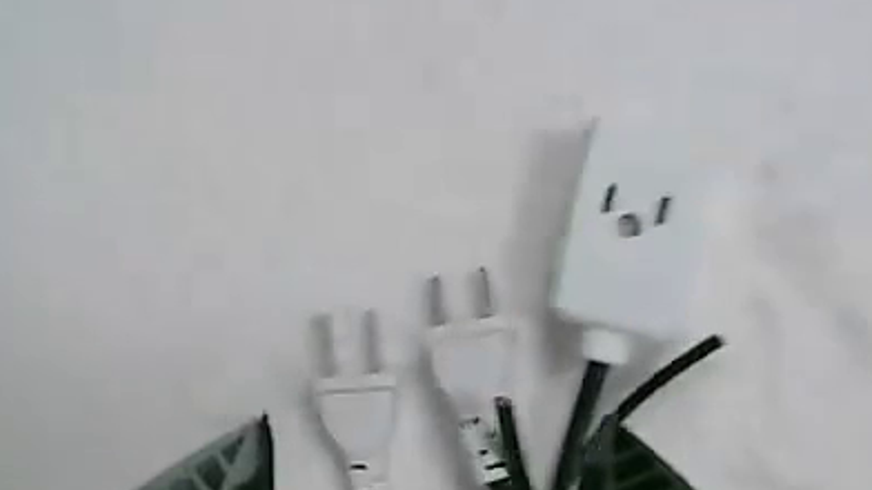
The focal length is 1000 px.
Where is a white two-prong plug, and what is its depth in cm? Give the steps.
Location: (357, 393)
Endpoints: (319, 416), (394, 416)
Apparent span = 394 − 319 = 75 px
Physical span ≈ 2.0 cm
Depth = focal length × physical span ÷ apparent span = 1000 × 2.0 ÷ 75 = 26.7 cm
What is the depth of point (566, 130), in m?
0.254
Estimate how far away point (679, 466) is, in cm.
23.9
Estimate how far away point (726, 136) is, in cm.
24.2
